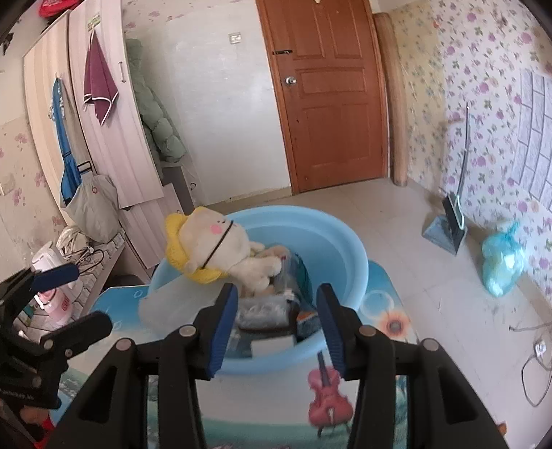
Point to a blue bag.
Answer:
(504,261)

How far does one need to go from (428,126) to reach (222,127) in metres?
1.456

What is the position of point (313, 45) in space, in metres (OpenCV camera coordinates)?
(0.261, -1.260, 1.177)

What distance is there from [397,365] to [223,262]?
0.181m

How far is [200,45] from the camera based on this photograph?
42.25 inches

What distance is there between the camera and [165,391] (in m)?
0.045

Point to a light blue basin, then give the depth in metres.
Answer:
(344, 246), 0.253 metres

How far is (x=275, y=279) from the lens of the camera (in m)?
0.260

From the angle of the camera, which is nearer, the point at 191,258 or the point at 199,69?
the point at 191,258

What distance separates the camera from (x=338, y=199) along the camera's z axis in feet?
5.337

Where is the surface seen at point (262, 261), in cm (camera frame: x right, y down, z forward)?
(-1.4, 3.8, 22.7)

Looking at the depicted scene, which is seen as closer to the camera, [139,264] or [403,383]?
[403,383]

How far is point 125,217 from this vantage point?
3.022 ft

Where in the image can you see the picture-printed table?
(384, 322)

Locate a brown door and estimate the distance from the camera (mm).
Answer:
(330, 86), 1359 mm

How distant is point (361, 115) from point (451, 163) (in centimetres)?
78.0

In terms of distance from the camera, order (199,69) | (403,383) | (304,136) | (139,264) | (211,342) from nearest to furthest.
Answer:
(211,342)
(403,383)
(139,264)
(199,69)
(304,136)

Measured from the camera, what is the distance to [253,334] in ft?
0.694

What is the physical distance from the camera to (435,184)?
128.0cm

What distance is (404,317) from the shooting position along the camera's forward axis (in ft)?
0.769

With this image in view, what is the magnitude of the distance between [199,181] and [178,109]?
22.72 inches
